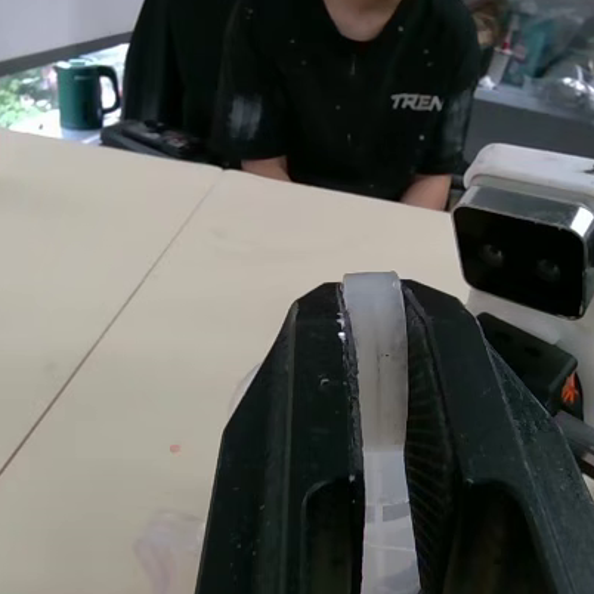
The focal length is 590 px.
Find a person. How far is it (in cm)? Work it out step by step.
Position in the image: (347, 50)
Endpoints: (229, 17), (480, 60)
Span in the image = √((480 - 229)² + (60 - 17)²) = 255 px
Physical span ≈ 41.0 cm
Depth = focal length × physical span / span in the image = 590 × 41.0 / 255 = 94.9 cm
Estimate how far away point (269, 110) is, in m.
0.916
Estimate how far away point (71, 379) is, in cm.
35.5
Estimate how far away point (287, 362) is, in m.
0.074
